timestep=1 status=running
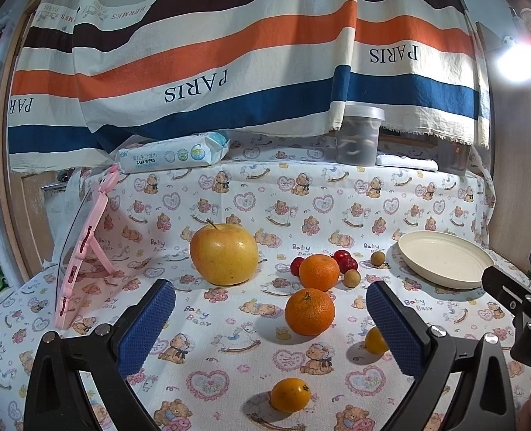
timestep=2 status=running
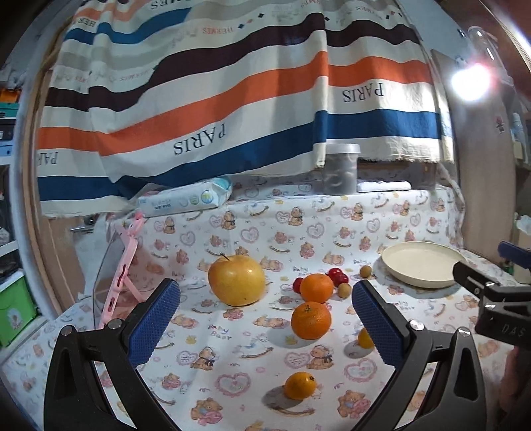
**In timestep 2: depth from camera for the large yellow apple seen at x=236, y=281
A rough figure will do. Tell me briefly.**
About 28 cm.

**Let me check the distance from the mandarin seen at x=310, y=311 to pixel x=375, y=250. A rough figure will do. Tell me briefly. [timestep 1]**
Just about 24 cm.

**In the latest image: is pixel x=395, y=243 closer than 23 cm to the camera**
nope

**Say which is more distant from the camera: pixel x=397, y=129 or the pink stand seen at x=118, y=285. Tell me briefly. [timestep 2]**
Pixel x=397, y=129 is further.

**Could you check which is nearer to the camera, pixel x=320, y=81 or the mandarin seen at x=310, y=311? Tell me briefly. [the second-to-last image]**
It's the mandarin seen at x=310, y=311.

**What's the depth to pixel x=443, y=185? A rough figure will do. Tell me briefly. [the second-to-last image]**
Roughly 35 cm.

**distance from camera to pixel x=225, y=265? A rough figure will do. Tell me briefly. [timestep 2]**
Estimated at 30 cm.

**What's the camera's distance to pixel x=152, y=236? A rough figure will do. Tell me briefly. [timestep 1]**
About 39 cm from the camera.

